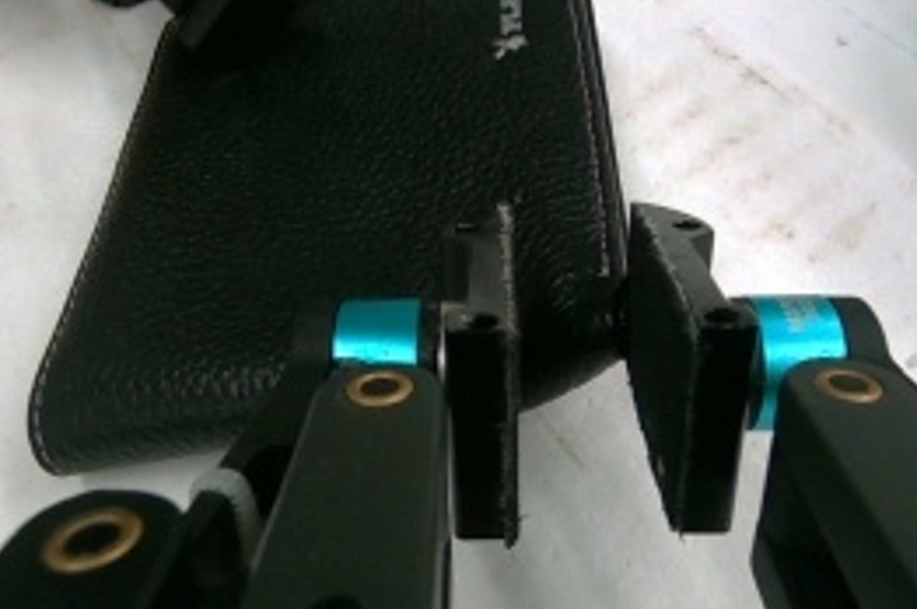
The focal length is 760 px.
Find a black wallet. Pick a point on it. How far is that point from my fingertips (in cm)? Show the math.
Where the fingertips would meet: pixel (570, 358), depth ≈ 11.2 cm
Black wallet: pixel (411, 113), depth ≈ 13.4 cm
Forward = object depth - fingertip depth = 13.4 - 11.2 = 2.2 cm
Right of the fingertips ≈ -2.6 cm
Down from the fingertips ≈ -4.2 cm
Total distance = sqrt(forward^2 + right^2 + down^2) = sqrt(2.2^2 + (-2.6)^2 + (-4.2)^2) = 5.4 cm
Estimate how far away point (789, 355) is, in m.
0.08
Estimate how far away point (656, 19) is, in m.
0.19
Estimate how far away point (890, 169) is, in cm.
16.7
